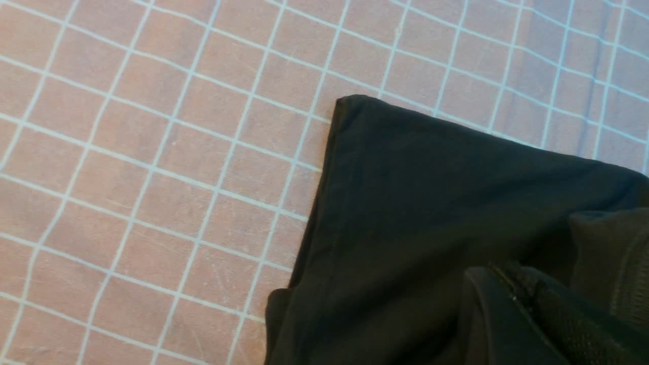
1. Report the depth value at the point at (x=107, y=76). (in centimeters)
about 34.3 cm
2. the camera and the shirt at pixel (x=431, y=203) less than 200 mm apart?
no
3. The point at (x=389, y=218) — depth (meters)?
about 0.349 m
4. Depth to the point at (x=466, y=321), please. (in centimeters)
about 11.3 cm
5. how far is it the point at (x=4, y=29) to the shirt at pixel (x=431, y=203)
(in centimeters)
about 34.4 cm
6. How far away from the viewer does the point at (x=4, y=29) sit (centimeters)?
about 33.8 cm
